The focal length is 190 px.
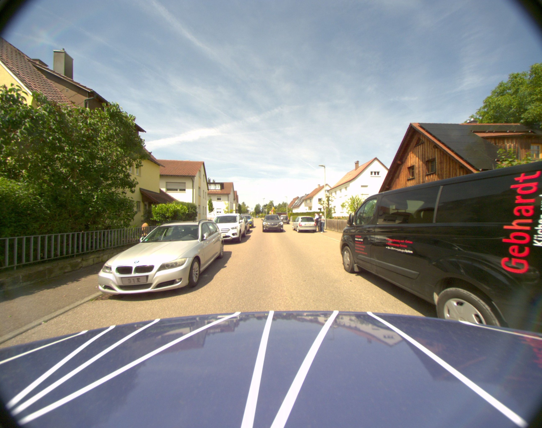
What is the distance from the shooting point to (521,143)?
41.9 ft

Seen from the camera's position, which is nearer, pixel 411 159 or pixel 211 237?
pixel 211 237

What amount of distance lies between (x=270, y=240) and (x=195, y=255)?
807 centimetres

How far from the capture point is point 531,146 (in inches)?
503

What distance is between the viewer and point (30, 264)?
4.70m

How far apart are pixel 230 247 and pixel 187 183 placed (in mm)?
18200

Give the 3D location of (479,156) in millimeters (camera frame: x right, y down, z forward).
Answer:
(14075, -4030, 12911)

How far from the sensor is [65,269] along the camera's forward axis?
487 cm

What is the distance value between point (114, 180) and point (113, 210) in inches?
61.2

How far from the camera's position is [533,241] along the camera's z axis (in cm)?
156

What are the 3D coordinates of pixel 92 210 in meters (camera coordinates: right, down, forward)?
(-5.55, -0.16, 5.89)

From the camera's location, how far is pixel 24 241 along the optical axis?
168 inches

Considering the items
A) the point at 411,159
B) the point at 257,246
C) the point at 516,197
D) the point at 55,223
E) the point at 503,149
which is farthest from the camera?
the point at 411,159

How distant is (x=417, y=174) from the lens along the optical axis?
1711 centimetres

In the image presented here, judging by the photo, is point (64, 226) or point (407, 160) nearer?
point (64, 226)

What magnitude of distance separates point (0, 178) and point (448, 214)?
9.61m

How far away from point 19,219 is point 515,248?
807 centimetres

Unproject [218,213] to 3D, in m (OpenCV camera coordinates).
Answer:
(-12.09, -0.67, 43.05)

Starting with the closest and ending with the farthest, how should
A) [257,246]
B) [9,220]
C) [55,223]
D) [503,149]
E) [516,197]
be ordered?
[516,197] < [9,220] < [55,223] < [257,246] < [503,149]

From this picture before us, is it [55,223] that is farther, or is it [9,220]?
[55,223]

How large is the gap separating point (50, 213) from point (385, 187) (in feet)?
80.1

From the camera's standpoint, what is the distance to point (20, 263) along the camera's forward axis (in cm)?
458

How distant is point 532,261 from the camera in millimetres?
1522
